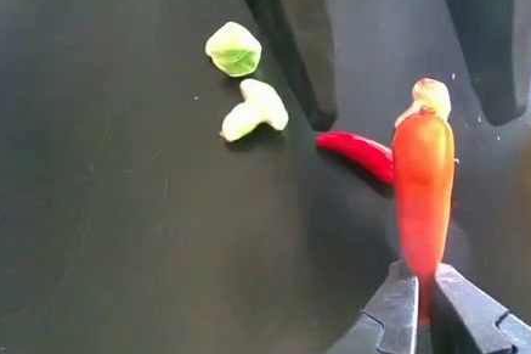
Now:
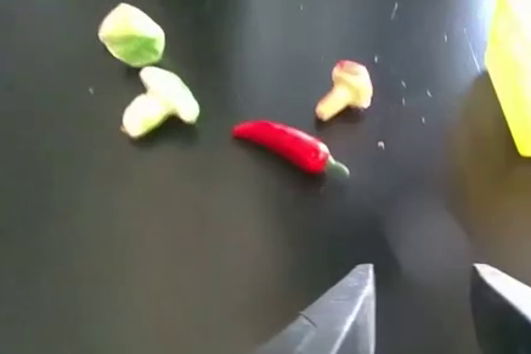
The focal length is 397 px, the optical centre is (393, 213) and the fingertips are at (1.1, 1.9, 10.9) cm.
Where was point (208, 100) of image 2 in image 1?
[295, 109]
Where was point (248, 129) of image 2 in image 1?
[331, 139]
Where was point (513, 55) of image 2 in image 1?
out of view
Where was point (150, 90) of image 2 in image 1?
[248, 100]
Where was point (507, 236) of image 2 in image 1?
out of view
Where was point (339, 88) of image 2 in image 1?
[418, 104]
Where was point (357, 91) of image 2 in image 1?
[436, 108]
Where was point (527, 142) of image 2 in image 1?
out of view
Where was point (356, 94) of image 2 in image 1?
[435, 110]
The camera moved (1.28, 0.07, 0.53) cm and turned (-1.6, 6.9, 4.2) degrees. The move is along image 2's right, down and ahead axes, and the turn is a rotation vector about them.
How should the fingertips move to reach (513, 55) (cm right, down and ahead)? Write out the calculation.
Same point in image 1: out of view, so can't triangulate
Depth ~ 24.3 cm
Right of the camera = (x - centre x) * depth / focal length = (513 - 393) * 24.3 / 397 = 7.3 cm
Down from the camera = (y - centre y) * depth / focal length = (55 - 213) * 24.3 / 397 = -9.7 cm
Offset = (right, down, depth) - fingertips = (7.3, -9.7, 24.3) - (1.1, 1.9, 10.9) = (6.2, -11.6, 13.4) cm
Between the fingers? no
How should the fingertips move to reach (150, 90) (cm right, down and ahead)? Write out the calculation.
Same point in image 1: (248, 100)
Lens distortion: small, but there's too little parallax to triangulate reliably
Depth ~ 19.1 cm
Right of the camera = (x - centre x) * depth / focal length = (150 - 393) * 19.1 / 397 = -11.7 cm
Down from the camera = (y - centre y) * depth / focal length = (90 - 213) * 19.1 / 397 = -5.9 cm
Offset = (right, down, depth) - fingertips = (-11.7, -5.9, 19.1) - (1.1, 1.9, 10.9) = (-12.8, -7.8, 8.2) cm
Between the fingers? no
